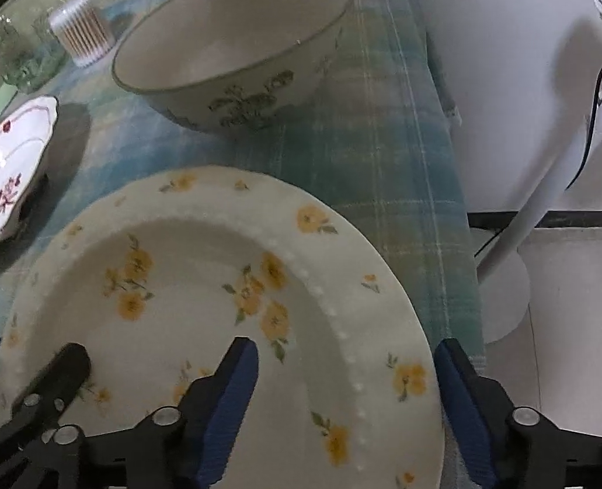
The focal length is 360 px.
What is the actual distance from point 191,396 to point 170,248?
0.271 feet

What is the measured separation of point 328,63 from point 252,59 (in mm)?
62

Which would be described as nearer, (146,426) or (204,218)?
(146,426)

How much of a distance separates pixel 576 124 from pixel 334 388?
681 mm

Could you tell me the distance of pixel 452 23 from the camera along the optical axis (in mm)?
381

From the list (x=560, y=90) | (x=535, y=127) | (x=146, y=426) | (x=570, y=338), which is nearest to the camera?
(x=146, y=426)

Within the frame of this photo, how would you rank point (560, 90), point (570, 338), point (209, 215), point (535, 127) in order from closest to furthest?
1. point (209, 215)
2. point (560, 90)
3. point (535, 127)
4. point (570, 338)

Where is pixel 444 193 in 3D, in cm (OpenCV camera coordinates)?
(6.8, -2.5, 16.1)

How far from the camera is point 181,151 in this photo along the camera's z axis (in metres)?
0.207

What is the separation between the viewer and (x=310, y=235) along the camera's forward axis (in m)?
0.127

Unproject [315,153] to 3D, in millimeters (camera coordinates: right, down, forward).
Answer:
(7, -47, 185)

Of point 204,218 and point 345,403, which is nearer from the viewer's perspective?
point 345,403

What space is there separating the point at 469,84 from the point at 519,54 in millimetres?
97

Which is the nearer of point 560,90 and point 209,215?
point 209,215

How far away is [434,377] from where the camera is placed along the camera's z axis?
97 mm

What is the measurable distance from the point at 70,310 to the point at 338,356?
0.132 metres

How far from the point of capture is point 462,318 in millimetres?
134

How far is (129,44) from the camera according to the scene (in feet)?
0.529

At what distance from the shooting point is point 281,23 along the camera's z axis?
0.594ft

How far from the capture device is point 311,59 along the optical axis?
0.446 feet

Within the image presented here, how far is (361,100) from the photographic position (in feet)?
0.646

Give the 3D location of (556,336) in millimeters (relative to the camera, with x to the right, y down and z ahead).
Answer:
(662, 240, 745)

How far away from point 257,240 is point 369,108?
0.362ft
